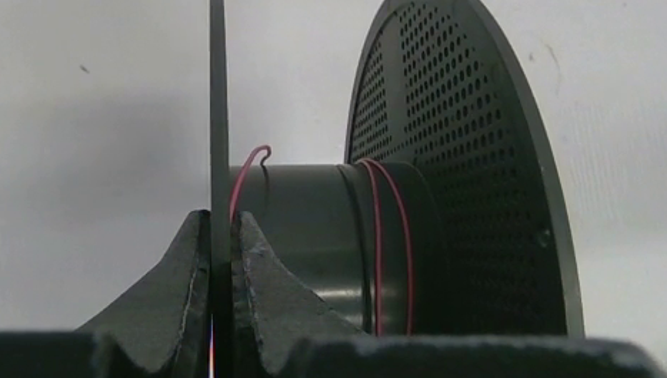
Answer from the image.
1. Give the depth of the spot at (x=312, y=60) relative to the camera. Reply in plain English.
Measured from the camera, the spot at (x=312, y=60) is 41.1 cm away.
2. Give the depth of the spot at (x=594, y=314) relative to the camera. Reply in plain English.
Measured from the camera, the spot at (x=594, y=314) is 45.6 cm away.
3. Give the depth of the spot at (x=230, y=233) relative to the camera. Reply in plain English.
Measured from the camera, the spot at (x=230, y=233) is 12.3 cm away.
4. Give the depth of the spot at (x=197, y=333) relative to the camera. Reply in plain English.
Measured from the camera, the spot at (x=197, y=333) is 7.9 cm away.
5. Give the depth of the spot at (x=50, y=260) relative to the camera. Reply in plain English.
Measured from the camera, the spot at (x=50, y=260) is 36.3 cm away.
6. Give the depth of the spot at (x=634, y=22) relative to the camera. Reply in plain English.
Measured from the camera, the spot at (x=634, y=22) is 47.6 cm away.
